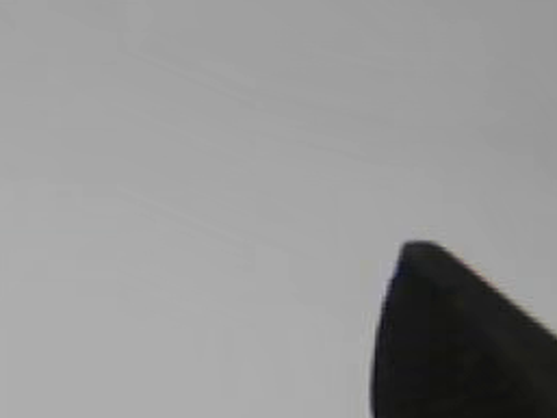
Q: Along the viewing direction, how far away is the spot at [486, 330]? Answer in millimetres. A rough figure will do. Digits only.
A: 103
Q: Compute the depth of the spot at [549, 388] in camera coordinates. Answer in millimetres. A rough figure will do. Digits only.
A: 94
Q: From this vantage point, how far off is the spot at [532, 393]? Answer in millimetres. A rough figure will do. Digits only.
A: 93
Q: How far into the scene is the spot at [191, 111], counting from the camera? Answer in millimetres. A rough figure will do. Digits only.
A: 397
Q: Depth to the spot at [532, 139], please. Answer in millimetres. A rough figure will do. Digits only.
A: 422
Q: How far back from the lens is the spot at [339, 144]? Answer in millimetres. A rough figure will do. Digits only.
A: 402
